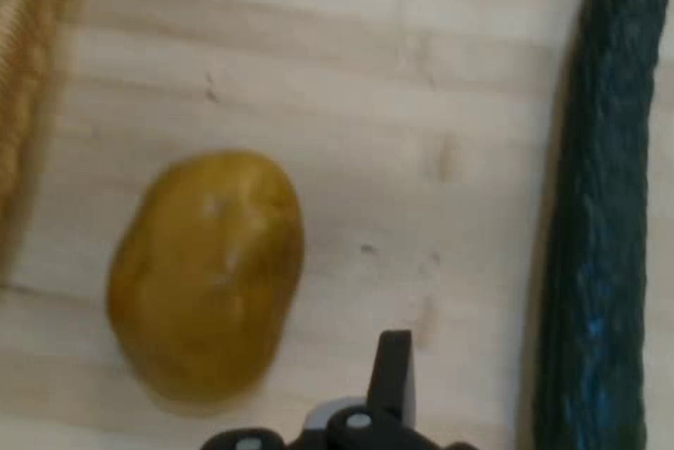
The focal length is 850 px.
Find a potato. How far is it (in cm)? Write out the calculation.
Location: (206, 265)
Edges: (166, 395), (243, 152)
Size in the image = sqrt((243 - 166)**2 + (395 - 152)**2) = 255 px
Real size ~ 8.9 cm
Depth = focal length * real size / size in the image = 850 * 8.9 / 255 = 29.7 cm
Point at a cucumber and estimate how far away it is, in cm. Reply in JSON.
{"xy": [588, 388], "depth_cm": 29.0}
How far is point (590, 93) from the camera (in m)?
0.334
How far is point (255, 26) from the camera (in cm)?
37.7
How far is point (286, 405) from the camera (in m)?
0.319
